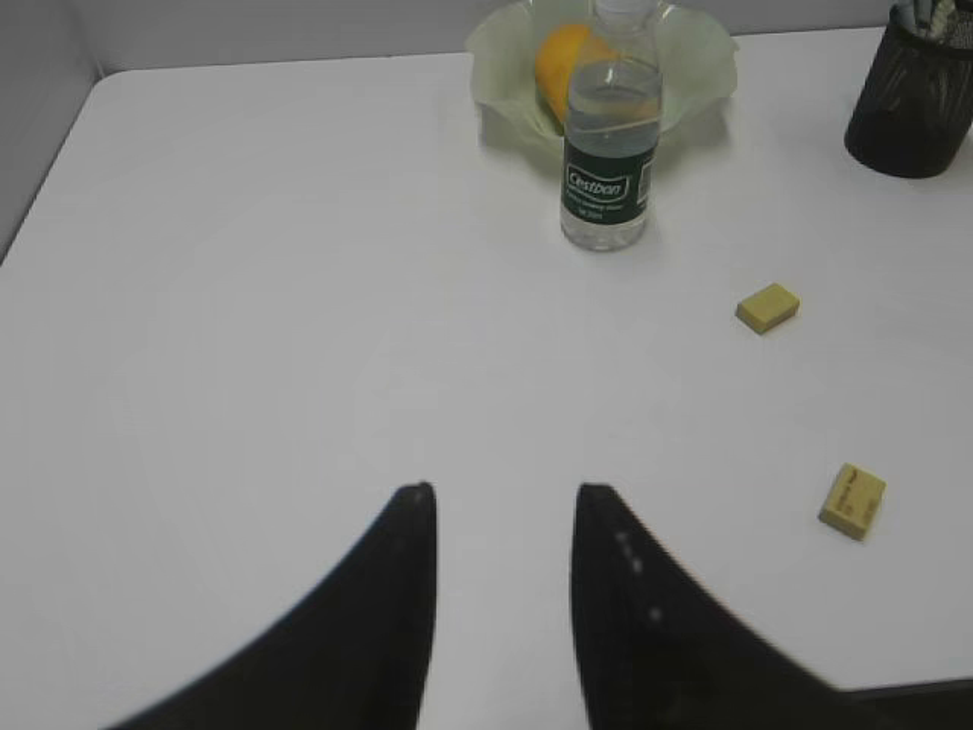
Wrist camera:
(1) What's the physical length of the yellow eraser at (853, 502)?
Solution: 3.2 centimetres
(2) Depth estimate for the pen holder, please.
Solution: 52.3 centimetres
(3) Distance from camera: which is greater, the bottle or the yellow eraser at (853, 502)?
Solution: the bottle
